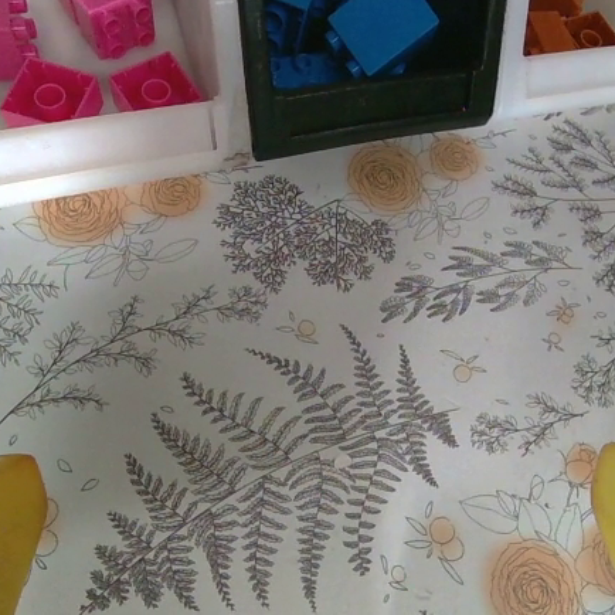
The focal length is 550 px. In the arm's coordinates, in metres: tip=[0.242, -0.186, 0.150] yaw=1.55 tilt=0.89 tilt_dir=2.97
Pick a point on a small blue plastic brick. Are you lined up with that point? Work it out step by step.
Small blue plastic brick: pixel (388, 20)
Where the gripper would land if it went straight down: (251, 503)
Offset right in the image ≈ 0.048 m
Offset up in the image ≈ 0.194 m
Image right, in the arm's axes = (cos(yaw), sin(yaw)) = (cos(1.55), sin(1.55)) = (0.021, 1.000)
Image up, in the arm's axes = (-sin(yaw), cos(yaw)) = (-1.000, 0.021)
Move = offset right · image right + offset up · image up = 0.048 · (0.021, 1.000) + 0.194 · (-1.000, 0.021) = (-0.193, 0.052) m
Target = tip + move = (0.242, -0.186) + (-0.193, 0.052) = (0.049, -0.134) m
Distance to move = √((-0.193)² + 0.052²) = 0.200 m
Lined up (within 0.02 m)? 0.200 ≥ 0.02, so no
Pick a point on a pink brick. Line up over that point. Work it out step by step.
Pink brick: pixel (111, 2)
Where the gripper would land if it went straight down: (251, 503)
Offset right in the image ≈ -0.074 m
Offset up in the image ≈ 0.209 m
Image right, in the arm's axes = (cos(yaw), sin(yaw)) = (cos(1.55), sin(1.55)) = (0.021, 1.000)
Image up, in the arm's axes = (-sin(yaw), cos(yaw)) = (-1.000, 0.021)
Move = offset right · image right + offset up · image up = -0.074 · (0.021, 1.000) + 0.209 · (-1.000, 0.021) = (-0.211, -0.070) m
Target = tip + move = (0.242, -0.186) + (-0.211, -0.070) = (0.031, -0.256) m
Distance to move = √((-0.211)² + (-0.070)²) = 0.222 m
Already lined up (within 0.02 m)? 0.222 ≥ 0.02, so no
